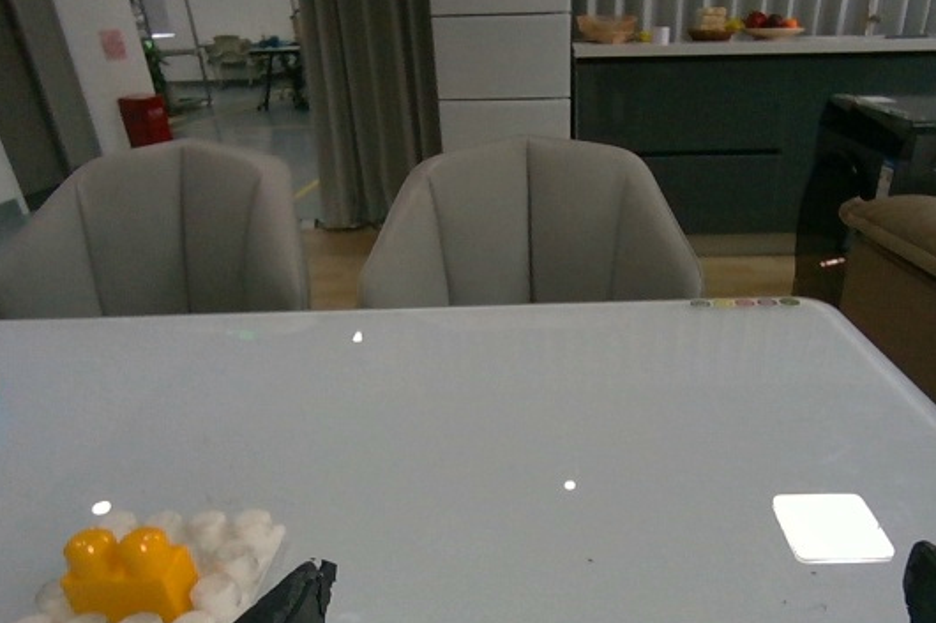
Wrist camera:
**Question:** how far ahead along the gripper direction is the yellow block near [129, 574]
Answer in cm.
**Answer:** 21.6 centimeters

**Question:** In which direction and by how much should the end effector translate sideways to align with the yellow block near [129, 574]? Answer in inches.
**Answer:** 9.1 inches left

